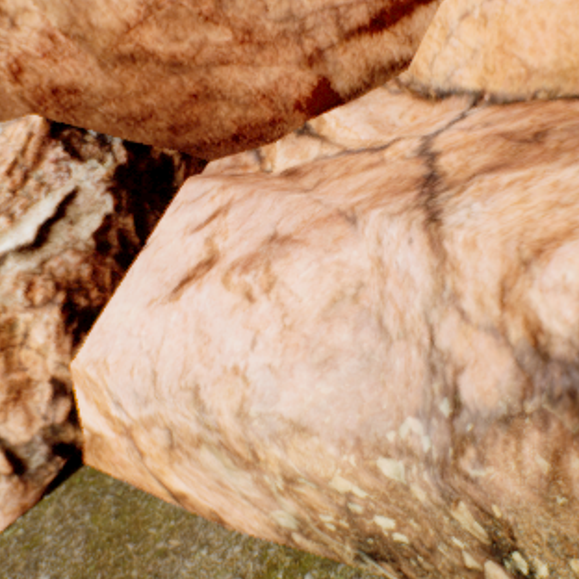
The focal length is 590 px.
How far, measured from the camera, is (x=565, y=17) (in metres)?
5.35

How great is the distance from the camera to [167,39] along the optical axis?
21.0ft

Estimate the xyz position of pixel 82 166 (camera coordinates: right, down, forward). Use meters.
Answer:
(-2.57, -1.56, 7.26)

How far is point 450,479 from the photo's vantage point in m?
3.61

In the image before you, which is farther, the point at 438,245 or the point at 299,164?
the point at 299,164

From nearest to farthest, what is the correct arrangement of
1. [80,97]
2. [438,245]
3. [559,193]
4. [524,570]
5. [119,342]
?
[524,570]
[559,193]
[438,245]
[119,342]
[80,97]

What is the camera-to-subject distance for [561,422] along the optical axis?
9.51ft

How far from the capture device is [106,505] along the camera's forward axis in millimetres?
6648

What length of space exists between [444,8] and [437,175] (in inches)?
110

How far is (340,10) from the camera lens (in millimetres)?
6533

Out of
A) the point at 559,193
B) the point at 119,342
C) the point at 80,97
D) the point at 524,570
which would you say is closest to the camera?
the point at 524,570

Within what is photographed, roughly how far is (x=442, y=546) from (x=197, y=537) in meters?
2.78

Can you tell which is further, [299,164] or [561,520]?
[299,164]

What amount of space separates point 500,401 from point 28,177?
5.94 meters

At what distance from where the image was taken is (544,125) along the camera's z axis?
15.9 feet

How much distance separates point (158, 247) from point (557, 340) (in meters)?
5.26

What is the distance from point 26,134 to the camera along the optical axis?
7087 millimetres

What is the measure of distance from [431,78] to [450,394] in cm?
459

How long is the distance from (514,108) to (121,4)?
4198mm

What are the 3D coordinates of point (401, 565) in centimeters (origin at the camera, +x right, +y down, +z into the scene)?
(84, 204, 467)

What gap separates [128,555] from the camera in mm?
6100

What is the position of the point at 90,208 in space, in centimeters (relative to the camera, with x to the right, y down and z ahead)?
(-243, -101, 716)
